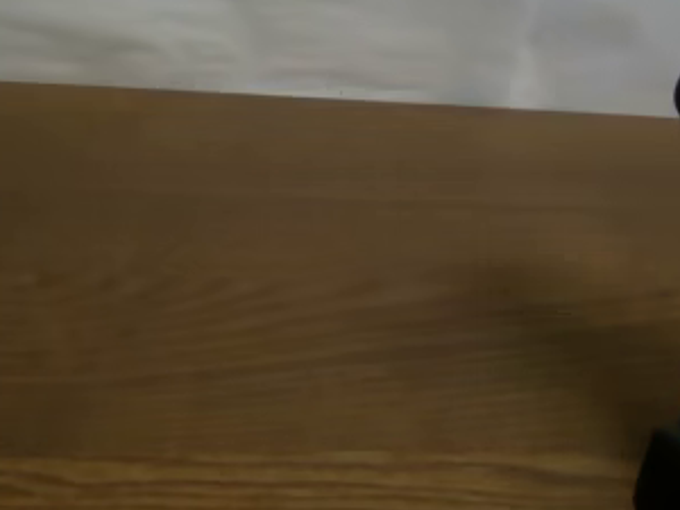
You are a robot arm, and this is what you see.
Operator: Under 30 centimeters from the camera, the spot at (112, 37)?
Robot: No
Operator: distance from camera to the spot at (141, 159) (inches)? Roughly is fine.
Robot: 20 inches
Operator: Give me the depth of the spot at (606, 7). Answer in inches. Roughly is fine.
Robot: 25 inches
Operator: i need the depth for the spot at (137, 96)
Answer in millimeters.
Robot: 596 millimeters
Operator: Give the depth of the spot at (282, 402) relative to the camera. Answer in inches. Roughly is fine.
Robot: 14 inches
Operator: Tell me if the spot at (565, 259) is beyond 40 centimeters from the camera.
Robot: Yes
